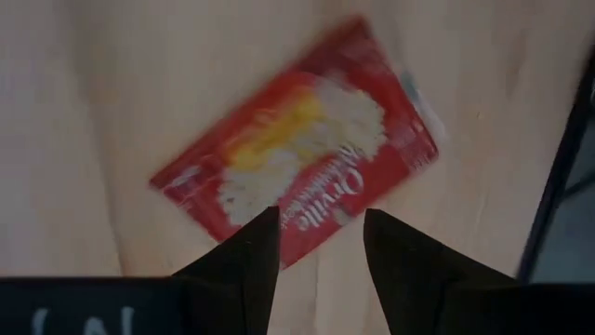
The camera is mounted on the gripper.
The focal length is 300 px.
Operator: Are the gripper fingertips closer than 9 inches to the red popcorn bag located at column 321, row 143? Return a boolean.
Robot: true
